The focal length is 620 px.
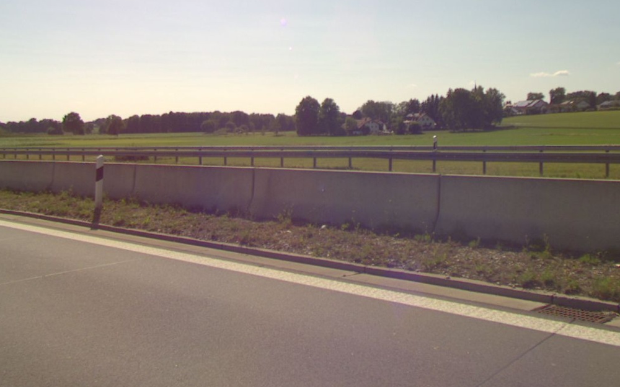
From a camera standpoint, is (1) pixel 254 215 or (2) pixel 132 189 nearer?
(1) pixel 254 215

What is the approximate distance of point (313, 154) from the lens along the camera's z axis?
26292 millimetres

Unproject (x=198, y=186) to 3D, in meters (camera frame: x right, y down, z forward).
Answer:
(-2.04, -0.13, 11.33)

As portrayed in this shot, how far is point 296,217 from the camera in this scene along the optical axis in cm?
944

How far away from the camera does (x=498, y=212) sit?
7577mm

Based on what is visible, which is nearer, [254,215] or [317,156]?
[254,215]

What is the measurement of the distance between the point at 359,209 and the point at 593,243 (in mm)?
3201

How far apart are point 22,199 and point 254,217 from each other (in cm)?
756

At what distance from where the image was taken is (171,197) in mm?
11698

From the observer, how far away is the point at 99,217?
11.5 m

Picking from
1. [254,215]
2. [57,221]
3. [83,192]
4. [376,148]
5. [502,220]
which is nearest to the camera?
[502,220]

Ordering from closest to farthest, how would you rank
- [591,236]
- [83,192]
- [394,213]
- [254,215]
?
[591,236]
[394,213]
[254,215]
[83,192]

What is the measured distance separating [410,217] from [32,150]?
4201 centimetres

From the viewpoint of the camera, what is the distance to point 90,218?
11490mm

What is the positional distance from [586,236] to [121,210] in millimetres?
8181

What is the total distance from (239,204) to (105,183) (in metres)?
4.32

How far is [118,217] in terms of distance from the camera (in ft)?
36.2

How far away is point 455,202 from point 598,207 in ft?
5.66

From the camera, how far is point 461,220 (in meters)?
7.88

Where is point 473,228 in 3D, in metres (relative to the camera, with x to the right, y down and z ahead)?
(2.02, 0.41, 7.71)

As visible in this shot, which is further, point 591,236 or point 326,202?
point 326,202

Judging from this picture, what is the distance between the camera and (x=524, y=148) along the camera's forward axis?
20.1 meters

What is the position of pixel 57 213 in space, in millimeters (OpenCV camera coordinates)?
(-4995, 373, 12325)
